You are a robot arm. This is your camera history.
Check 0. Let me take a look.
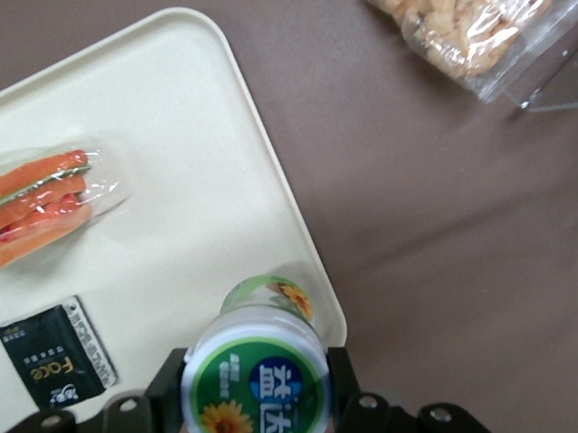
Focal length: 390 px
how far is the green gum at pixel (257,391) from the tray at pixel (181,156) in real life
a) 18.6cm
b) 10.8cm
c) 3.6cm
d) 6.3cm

a

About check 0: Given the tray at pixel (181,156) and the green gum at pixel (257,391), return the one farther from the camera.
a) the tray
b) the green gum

a

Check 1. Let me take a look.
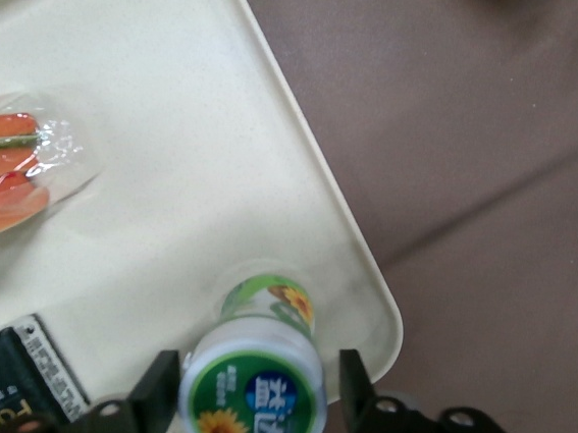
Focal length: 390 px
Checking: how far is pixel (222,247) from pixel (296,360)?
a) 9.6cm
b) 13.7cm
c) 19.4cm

a

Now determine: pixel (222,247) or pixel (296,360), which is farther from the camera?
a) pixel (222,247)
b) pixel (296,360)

a

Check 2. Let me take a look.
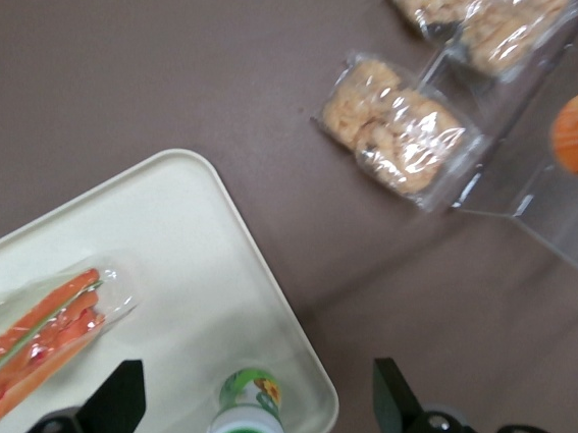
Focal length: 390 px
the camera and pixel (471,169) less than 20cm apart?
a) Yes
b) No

b

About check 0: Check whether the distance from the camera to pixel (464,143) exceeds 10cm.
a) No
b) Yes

b

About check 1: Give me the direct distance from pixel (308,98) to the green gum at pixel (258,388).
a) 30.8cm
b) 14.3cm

b

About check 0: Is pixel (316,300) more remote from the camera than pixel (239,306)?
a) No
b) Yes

b

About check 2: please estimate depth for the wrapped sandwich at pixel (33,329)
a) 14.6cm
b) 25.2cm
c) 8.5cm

b

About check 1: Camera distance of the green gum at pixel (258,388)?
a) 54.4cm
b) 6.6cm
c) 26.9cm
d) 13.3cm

d

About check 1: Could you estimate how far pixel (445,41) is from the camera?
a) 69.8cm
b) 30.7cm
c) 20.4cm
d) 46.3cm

c

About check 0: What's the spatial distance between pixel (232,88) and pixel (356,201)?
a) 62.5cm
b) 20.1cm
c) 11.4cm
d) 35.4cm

c

